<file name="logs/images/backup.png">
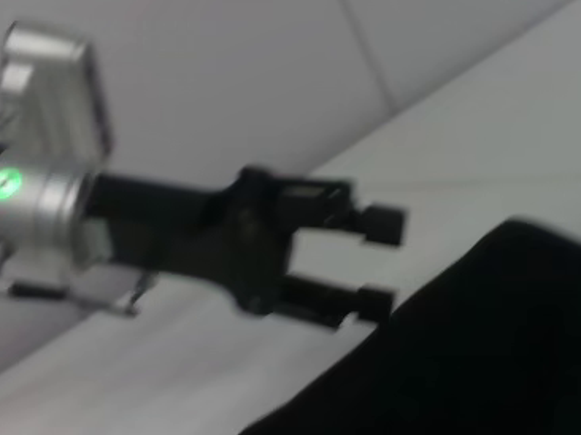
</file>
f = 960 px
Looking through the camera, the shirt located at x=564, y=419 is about 367 mm away.
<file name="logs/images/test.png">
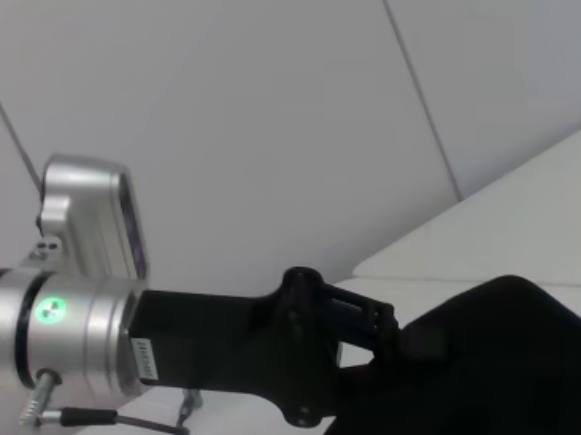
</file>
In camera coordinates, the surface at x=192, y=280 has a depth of 906 mm.
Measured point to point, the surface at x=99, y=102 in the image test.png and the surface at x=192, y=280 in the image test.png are 184 mm apart.
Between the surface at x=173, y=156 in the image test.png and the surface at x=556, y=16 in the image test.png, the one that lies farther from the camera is the surface at x=556, y=16 in the image test.png.
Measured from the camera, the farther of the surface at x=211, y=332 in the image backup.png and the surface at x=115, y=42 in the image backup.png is the surface at x=115, y=42 in the image backup.png.
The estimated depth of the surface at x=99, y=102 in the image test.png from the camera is 866 mm.
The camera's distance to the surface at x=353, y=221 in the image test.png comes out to 976 mm.
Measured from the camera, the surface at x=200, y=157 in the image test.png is 906 mm away.
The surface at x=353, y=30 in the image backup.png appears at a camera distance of 1011 mm.
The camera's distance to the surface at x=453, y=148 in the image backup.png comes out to 806 mm.
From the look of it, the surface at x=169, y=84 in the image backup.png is 916 mm from the camera.
